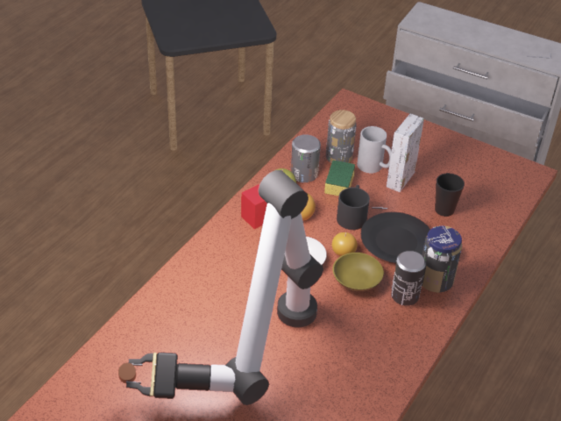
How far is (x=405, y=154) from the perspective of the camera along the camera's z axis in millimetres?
2464

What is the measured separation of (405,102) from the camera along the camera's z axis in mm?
3391

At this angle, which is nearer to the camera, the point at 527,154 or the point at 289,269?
the point at 289,269

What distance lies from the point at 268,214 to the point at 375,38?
267.1 cm

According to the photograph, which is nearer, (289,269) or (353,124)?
(289,269)

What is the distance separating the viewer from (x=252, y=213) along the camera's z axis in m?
2.399

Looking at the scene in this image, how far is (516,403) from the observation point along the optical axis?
2.950 meters

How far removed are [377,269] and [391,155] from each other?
1.110ft

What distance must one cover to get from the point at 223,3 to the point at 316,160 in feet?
4.620

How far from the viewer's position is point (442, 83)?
349.7 cm

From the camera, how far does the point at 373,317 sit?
2.224m

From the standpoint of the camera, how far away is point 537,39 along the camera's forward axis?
10.803 feet

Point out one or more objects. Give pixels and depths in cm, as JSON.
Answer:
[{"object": "plate", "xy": [394, 235], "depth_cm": 242.2}, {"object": "bowl", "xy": [358, 271], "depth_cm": 232.5}]

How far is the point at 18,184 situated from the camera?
141.61 inches

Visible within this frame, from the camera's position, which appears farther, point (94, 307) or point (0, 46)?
point (0, 46)

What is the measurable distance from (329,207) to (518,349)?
0.994 meters

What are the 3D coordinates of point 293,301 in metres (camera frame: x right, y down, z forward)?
(0.028, 0.202, 2.161)

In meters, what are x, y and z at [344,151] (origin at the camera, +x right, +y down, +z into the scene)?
(0.172, -0.158, 2.581)
